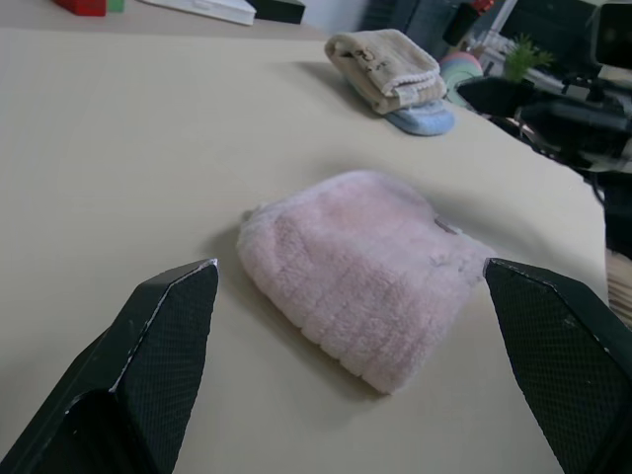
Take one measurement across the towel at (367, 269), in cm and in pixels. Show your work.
Physical size ≈ 11.4 cm
Edges: (280, 201), (447, 331)
Size in the image = √((447 − 280)² + (331 − 201)²) = 212 px
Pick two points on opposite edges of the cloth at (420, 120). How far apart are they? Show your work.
Physical size ≈ 4.2 cm
Edges: (416, 106), (424, 135)
Size in the image = √((424 − 416)² + (135 − 106)²) = 30 px
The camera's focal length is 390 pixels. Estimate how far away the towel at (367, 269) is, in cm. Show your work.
Depth = focal length × physical size ÷ size in the image = 390 × 11.4 ÷ 212 = 21.0 cm
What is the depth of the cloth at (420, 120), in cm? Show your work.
Depth = focal length × physical size ÷ size in the image = 390 × 4.2 ÷ 30 = 54.6 cm
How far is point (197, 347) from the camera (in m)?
0.086
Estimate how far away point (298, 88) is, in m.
0.511
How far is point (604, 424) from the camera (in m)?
0.060
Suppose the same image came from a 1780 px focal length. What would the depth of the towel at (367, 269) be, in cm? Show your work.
Depth = focal length × physical size ÷ size in the image = 1780 × 11.4 ÷ 212 = 95.7 cm
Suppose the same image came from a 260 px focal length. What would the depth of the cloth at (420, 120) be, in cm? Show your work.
Depth = focal length × physical size ÷ size in the image = 260 × 4.2 ÷ 30 = 36.4 cm
